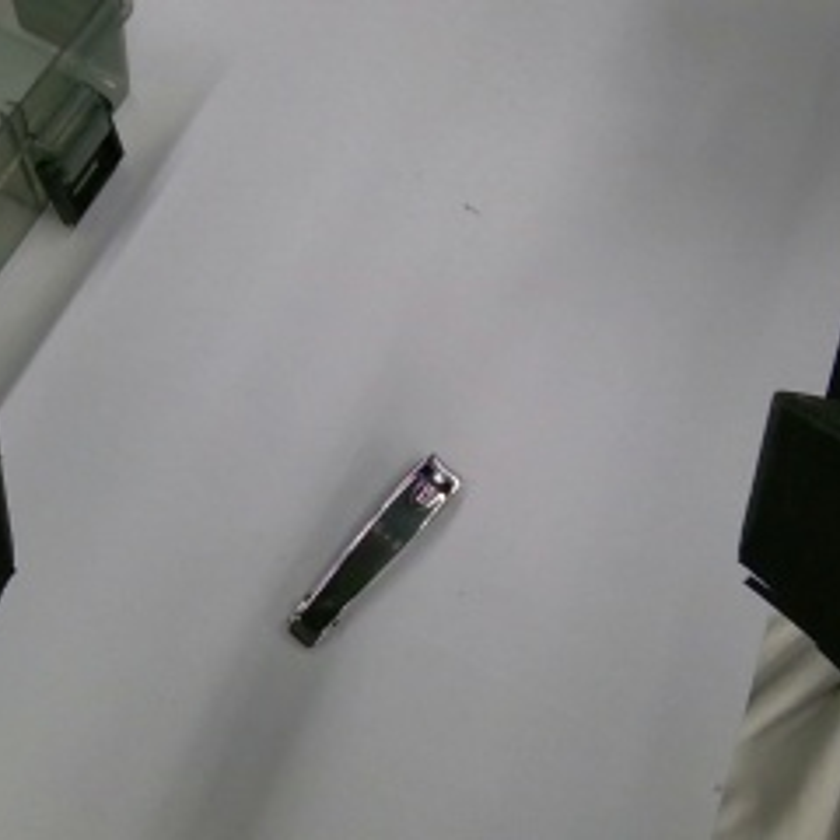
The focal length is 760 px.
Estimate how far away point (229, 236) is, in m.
0.216
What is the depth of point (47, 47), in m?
0.220
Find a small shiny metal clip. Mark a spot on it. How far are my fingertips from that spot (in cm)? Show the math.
Where the fingertips would meet: at (397, 433), depth ≈ 11.2 cm
Small shiny metal clip: at (428, 484), depth ≈ 19.1 cm
Forward = object depth − fingertip depth = 19.1 − 11.2 = 7.9 cm
Right of the fingertips ≈ 1.5 cm
Down from the fingertips ≈ 1.4 cm
Straight-line distance = √(forward² + right² + down²) = √(7.9² + 1.5² + 1.4²) = 8.2 cm
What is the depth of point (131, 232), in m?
0.212
